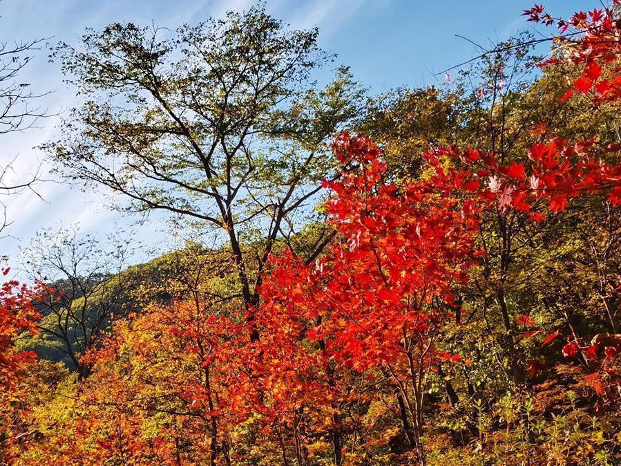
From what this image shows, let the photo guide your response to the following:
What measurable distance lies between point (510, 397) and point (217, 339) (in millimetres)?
10462

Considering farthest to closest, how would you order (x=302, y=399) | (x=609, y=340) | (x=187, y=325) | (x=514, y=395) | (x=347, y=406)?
1. (x=187, y=325)
2. (x=347, y=406)
3. (x=302, y=399)
4. (x=514, y=395)
5. (x=609, y=340)

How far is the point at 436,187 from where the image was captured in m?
5.59

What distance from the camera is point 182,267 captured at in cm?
1964

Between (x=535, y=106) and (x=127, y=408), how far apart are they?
1292 cm

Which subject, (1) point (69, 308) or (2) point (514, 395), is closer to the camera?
(2) point (514, 395)

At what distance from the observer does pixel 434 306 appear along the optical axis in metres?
8.51

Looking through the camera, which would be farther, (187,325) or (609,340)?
(187,325)

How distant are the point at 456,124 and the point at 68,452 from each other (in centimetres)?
1311

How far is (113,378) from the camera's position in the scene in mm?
15762

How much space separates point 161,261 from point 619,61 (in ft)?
61.2

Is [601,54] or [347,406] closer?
[601,54]

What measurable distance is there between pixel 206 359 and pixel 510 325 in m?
6.81

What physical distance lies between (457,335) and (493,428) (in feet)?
14.5

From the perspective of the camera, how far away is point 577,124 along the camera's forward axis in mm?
14490

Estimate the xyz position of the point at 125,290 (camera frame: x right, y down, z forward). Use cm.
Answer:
(-1073, 332, 2940)

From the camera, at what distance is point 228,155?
16.3m

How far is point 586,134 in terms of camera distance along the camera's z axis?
16.1 meters

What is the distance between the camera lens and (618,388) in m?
3.28

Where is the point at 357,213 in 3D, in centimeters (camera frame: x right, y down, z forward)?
(41, -17, 538)

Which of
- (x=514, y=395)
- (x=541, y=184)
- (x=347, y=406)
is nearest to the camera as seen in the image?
(x=541, y=184)

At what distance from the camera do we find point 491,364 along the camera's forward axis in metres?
12.9

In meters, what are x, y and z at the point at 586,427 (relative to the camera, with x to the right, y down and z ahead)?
(5.81, 4.24, 12.30)
